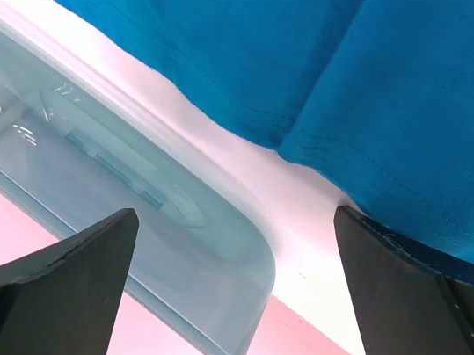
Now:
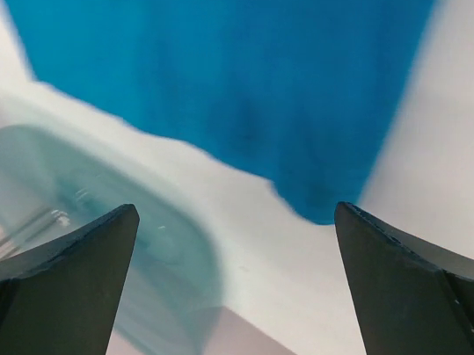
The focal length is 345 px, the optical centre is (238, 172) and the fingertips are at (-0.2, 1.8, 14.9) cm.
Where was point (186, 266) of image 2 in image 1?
[217, 234]
